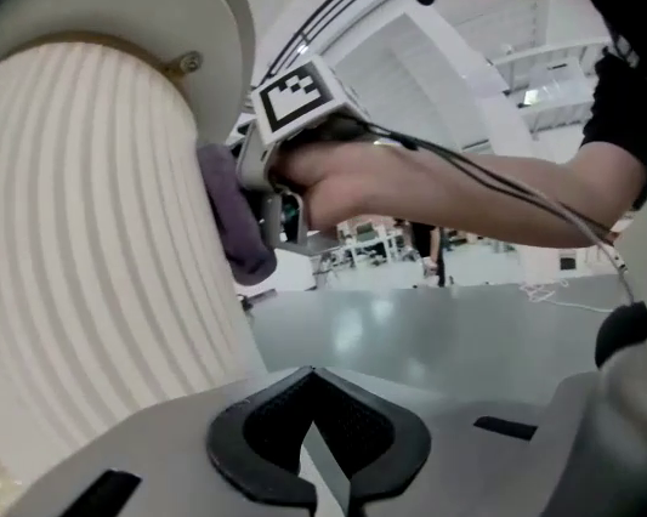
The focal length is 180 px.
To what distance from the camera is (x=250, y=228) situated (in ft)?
0.51

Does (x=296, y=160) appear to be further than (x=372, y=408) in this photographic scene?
Yes

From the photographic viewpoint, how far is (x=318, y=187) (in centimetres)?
14.6

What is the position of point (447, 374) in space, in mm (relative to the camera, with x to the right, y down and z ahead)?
(467, 412, 534)

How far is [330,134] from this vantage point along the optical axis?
136mm

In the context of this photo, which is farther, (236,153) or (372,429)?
(236,153)

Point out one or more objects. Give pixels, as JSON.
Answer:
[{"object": "cloth", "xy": [234, 217]}, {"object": "fluting", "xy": [74, 236]}]

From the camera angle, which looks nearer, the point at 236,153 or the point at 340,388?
the point at 340,388

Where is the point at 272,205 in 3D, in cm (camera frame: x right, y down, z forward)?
(-4.2, -4.4, 14.7)

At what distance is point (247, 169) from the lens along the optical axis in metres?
0.13

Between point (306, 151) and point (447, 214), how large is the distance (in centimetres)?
12.2

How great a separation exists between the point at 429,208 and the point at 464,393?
662 millimetres

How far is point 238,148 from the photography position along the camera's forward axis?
150 millimetres

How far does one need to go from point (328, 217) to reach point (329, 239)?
27 mm

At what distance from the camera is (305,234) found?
0.15m

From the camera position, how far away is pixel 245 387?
6.9 cm

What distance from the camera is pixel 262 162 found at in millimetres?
124

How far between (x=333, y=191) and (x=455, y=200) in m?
0.10
